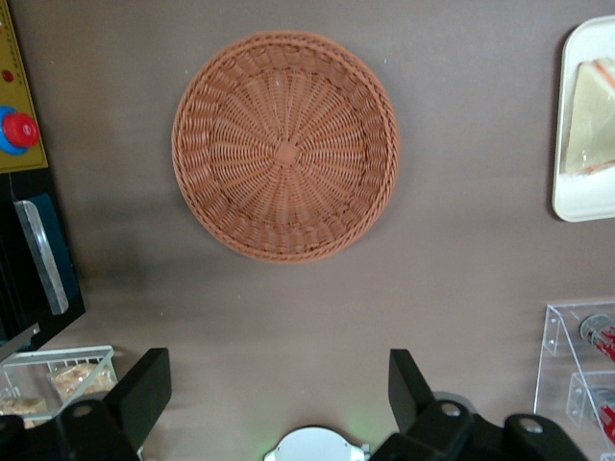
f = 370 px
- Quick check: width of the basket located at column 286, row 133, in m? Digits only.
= 0.292
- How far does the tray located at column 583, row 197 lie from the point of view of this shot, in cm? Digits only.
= 53.7
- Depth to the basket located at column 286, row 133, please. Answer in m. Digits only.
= 0.512
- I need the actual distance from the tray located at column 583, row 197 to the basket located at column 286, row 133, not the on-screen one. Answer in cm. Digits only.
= 43.8
